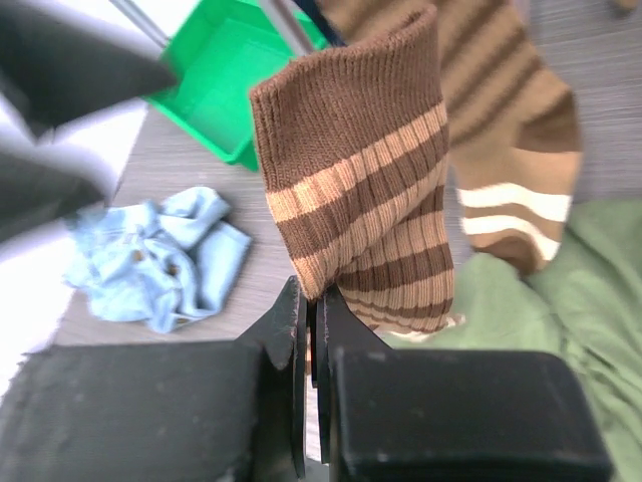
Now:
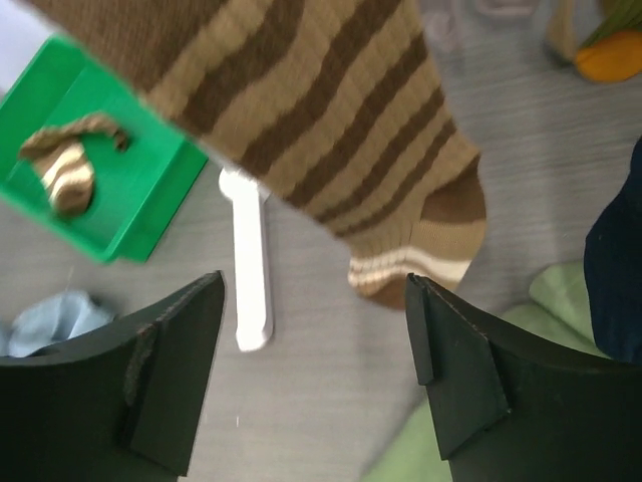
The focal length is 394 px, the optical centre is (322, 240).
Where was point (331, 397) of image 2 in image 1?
hidden
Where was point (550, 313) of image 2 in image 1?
[571, 237]
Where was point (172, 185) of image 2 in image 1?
hidden
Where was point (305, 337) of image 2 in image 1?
hidden
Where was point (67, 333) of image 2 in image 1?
[198, 214]
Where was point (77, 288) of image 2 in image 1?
[206, 186]
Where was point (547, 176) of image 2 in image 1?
[606, 126]
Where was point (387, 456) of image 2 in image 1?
hidden
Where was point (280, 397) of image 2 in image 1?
hidden
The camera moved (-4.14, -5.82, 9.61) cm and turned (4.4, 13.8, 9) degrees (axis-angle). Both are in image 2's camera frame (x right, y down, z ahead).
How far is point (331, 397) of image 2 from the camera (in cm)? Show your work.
In image 1: hidden, so can't triangulate
Estimated depth ≈ 34.7 cm
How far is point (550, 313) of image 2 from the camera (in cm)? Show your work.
In image 1: (571, 237)
Lens distortion: small
Without the rotation = (571, 237) rotated by (-4.4, -13.8, -9) degrees = (453, 238)
Shift in x = 453 − 550 = -97 px
Pixels from centre = 453 − 322 = 131 px
Depth = (focal length × move right − pixels from centre × move ahead) / shift = (394 × (-4.14) − 131 × 9.61) / (-97) = (-1631.16 − 1258.91) / (-97) = -2890.07 / (-97) = 29.8 cm
